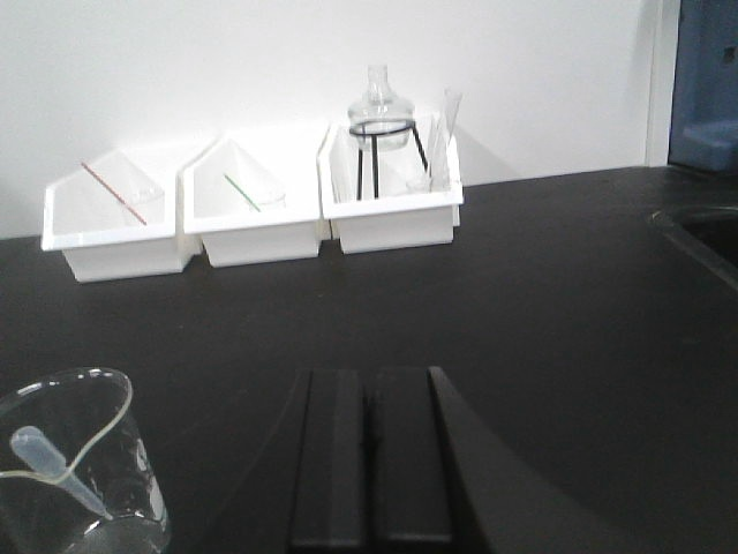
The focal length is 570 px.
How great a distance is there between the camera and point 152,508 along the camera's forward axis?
0.967 feet

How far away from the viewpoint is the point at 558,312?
1.571 ft

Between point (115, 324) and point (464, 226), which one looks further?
point (464, 226)

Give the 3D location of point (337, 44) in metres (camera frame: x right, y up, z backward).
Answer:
(-0.040, 0.281, -0.748)

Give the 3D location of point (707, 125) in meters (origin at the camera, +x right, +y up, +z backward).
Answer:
(0.441, 0.173, -0.745)

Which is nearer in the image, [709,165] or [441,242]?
[441,242]

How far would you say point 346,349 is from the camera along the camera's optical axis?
18.37 inches

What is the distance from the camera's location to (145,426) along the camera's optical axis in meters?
0.407

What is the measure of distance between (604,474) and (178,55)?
699 millimetres

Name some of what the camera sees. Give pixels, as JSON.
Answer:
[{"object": "transparent chemical", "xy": [46, 469]}, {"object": "glass beaker", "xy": [81, 461]}]

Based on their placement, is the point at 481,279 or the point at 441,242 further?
the point at 441,242

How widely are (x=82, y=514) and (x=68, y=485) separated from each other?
3.0 cm

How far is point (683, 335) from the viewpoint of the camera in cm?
42.9

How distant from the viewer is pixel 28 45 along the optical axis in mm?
753

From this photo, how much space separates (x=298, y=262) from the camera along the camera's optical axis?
0.641 m

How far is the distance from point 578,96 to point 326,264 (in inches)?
16.71

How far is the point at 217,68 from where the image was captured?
0.762 m

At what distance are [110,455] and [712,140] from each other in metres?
0.771
